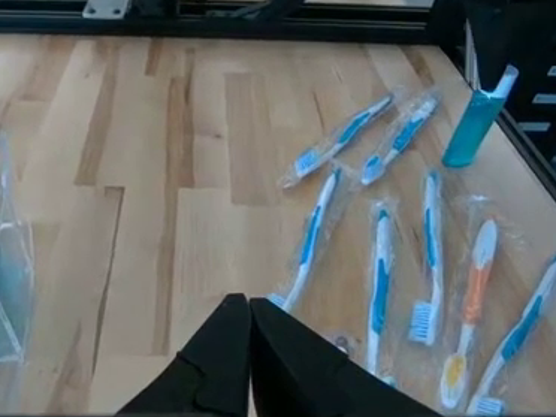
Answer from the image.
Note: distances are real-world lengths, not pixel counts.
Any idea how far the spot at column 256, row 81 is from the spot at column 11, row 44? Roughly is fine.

29 centimeters

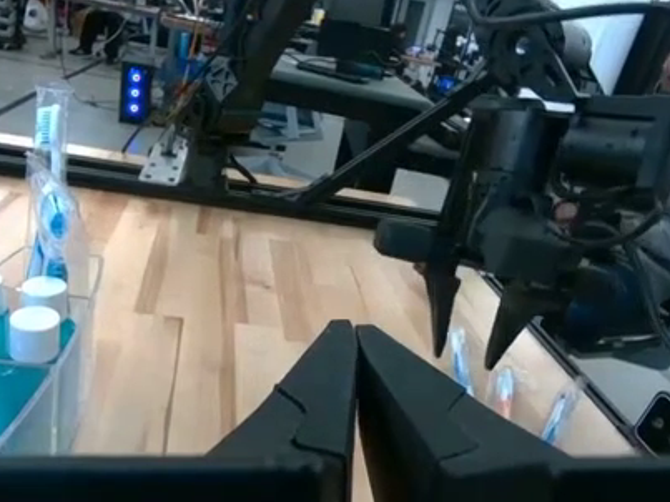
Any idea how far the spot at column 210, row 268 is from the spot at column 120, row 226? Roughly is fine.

13 centimeters

